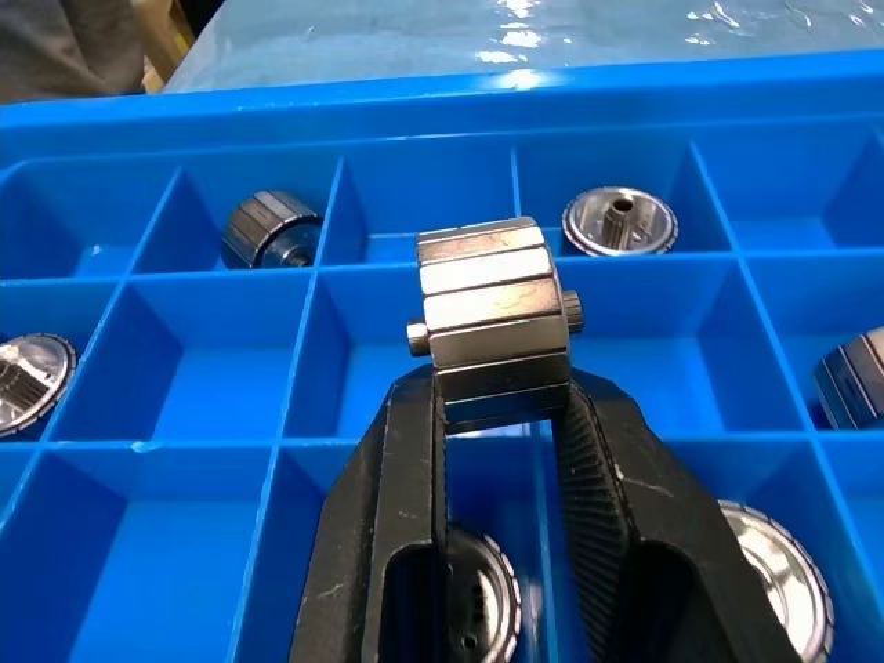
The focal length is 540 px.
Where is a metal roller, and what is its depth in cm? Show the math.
Position in the image: (491, 311)
Edge pixels: (479, 225), (509, 412)
Apparent size = √((509 - 479)² + (412 - 225)²) = 189 px
Real size ≈ 3.3 cm
Depth = focal length · real size / apparent size = 540 · 3.3 / 189 = 9.4 cm
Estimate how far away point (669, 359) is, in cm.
14.9
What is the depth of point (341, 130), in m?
0.154
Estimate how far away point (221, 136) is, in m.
0.158
